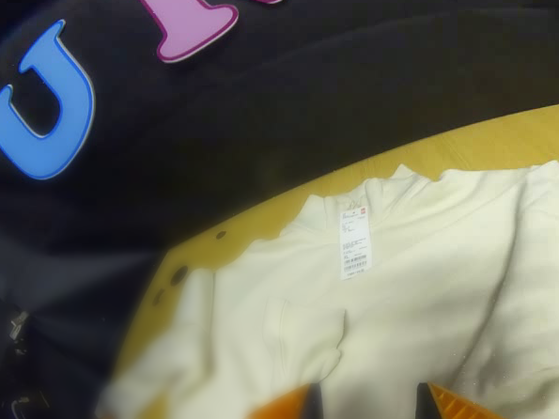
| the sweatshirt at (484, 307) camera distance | 18 centimeters |
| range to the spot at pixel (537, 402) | 9 centimeters |
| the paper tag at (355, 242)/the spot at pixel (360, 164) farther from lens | the spot at pixel (360, 164) |
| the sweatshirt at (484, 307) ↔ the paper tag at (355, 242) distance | 18 centimeters |
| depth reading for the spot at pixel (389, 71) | 37 centimeters |
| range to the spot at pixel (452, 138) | 42 centimeters |
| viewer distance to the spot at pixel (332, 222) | 41 centimeters |
